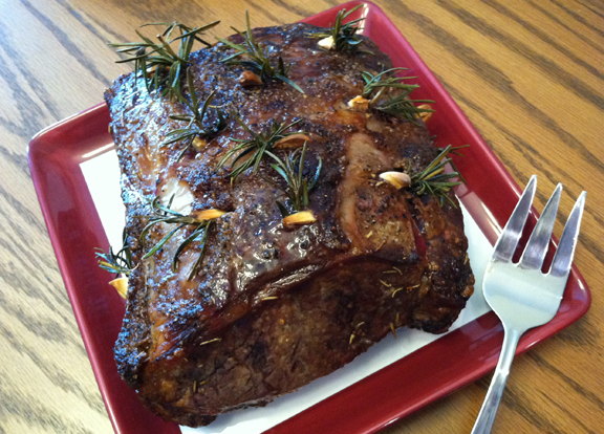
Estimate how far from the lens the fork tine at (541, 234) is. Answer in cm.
about 37.8 cm
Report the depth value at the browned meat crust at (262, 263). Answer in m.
about 0.311 m
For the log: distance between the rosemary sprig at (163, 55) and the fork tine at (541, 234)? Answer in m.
about 0.228 m
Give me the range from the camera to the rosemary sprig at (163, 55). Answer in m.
about 0.366 m
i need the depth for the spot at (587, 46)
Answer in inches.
about 19.4 in
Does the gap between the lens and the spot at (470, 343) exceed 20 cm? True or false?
true
